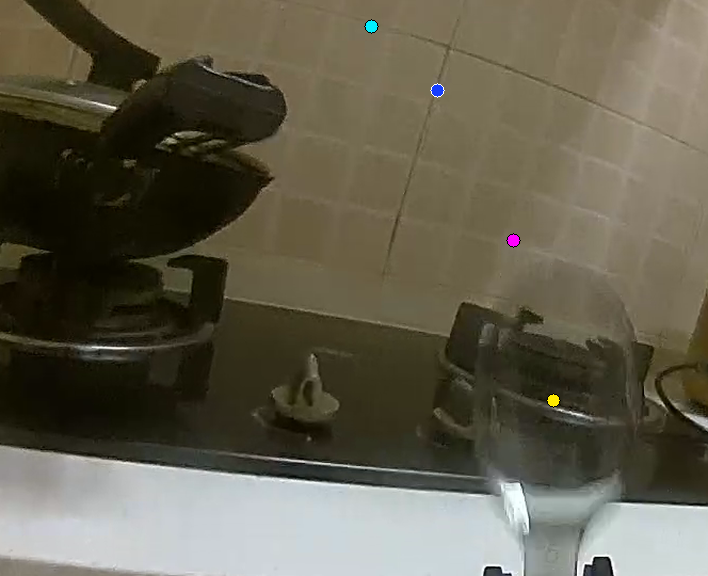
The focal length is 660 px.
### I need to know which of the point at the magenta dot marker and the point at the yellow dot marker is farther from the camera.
point at the magenta dot marker

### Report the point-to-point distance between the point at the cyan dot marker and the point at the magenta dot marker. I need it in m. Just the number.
0.339

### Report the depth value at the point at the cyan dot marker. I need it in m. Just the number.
0.770

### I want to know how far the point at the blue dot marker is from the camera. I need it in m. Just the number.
0.800

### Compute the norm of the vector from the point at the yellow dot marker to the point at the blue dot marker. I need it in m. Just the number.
0.732

